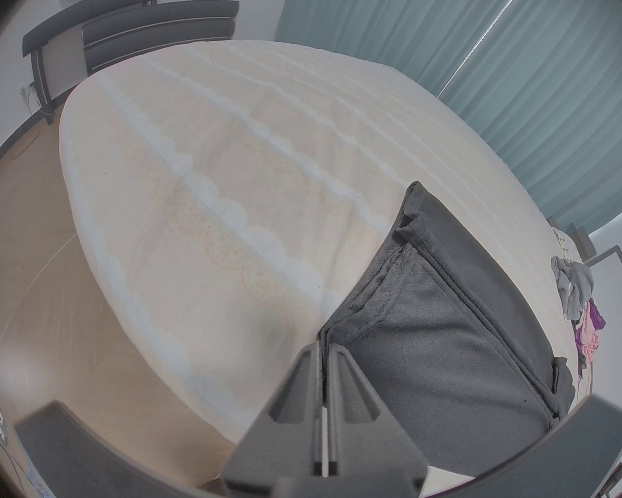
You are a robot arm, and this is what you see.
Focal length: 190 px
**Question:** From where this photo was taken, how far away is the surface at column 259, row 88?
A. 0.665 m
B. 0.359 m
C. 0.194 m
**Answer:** C

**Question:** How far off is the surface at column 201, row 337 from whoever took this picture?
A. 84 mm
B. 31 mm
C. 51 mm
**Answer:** A

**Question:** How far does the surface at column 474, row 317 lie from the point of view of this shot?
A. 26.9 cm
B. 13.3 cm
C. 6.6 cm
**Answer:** B

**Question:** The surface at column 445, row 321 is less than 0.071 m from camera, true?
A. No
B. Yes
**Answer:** A

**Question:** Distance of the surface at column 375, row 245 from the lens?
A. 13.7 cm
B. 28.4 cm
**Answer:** A

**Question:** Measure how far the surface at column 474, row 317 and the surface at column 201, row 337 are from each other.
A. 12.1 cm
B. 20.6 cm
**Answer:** B

